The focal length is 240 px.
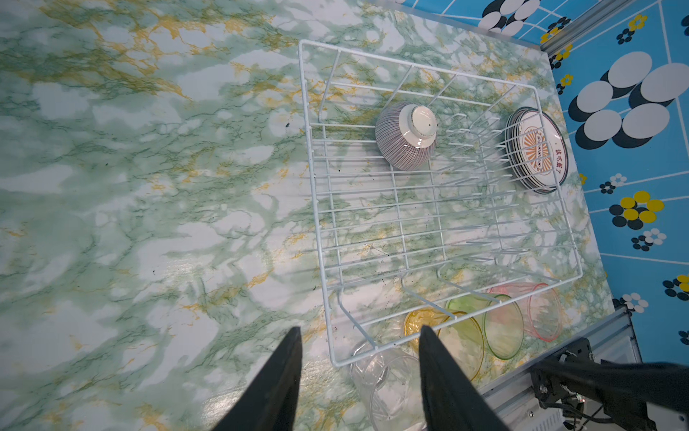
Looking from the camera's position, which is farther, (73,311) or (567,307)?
(567,307)

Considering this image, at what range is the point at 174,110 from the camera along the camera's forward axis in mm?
316

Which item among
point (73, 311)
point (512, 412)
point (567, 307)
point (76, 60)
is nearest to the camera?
point (73, 311)

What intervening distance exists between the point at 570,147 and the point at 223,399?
93.0cm

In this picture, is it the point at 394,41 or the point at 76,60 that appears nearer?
the point at 76,60

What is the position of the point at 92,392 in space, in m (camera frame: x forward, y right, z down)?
(0.245, -0.270, 0.182)

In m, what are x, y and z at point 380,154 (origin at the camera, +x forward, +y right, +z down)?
(0.431, 0.037, -0.075)

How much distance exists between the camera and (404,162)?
1.269ft

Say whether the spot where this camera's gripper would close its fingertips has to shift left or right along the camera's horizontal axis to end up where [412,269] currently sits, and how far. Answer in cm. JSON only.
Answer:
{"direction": "right", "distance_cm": 9.1}

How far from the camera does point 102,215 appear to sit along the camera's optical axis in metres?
0.27

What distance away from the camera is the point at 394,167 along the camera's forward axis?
397 mm

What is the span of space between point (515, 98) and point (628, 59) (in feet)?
1.00

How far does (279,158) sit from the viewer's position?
35.9 cm

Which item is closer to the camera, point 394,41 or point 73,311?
point 73,311

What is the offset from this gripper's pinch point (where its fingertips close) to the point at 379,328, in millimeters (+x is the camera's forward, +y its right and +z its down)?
(281, 32, 135)

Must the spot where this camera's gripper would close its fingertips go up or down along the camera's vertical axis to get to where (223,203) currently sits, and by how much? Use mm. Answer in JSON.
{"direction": "up", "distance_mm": 47}

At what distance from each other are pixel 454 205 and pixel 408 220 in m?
0.11

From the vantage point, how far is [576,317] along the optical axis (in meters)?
0.56

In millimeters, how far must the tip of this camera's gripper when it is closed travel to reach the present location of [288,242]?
270

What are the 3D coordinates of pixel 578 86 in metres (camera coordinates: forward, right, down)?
(0.714, 0.646, -0.313)

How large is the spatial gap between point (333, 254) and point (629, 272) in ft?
2.65

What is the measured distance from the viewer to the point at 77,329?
0.25m

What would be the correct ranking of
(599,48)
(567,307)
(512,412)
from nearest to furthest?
1. (512,412)
2. (567,307)
3. (599,48)

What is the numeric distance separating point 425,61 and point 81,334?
646mm

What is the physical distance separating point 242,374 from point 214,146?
275 millimetres

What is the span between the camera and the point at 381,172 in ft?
1.38

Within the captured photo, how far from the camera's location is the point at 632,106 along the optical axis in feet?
2.02
